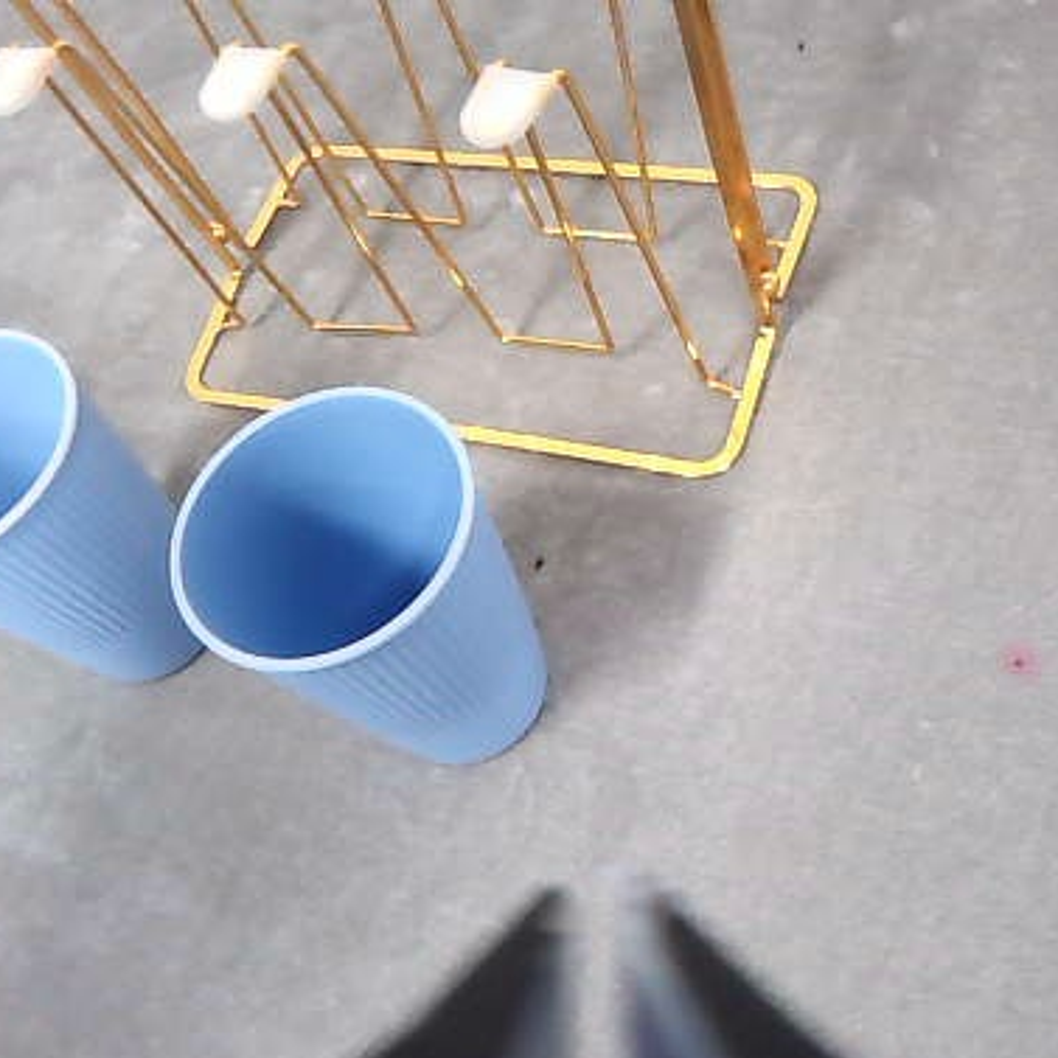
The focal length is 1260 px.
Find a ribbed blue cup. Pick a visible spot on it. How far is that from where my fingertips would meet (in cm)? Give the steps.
Where the fingertips would meet: pixel (624, 972), depth ≈ 12.3 cm
Ribbed blue cup: pixel (340, 568), depth ≈ 39.3 cm
Forward = object depth - fingertip depth = 39.3 - 12.3 = 27.0 cm
Right of the fingertips ≈ -8.6 cm
Down from the fingertips ≈ -6.1 cm
Distance = √(forward² + right² + down²) = √(27.0² + (-8.6)² + (-6.1)²) = 29.0 cm
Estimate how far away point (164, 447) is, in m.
0.49
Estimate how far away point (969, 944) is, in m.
0.35
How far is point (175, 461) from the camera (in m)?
0.49
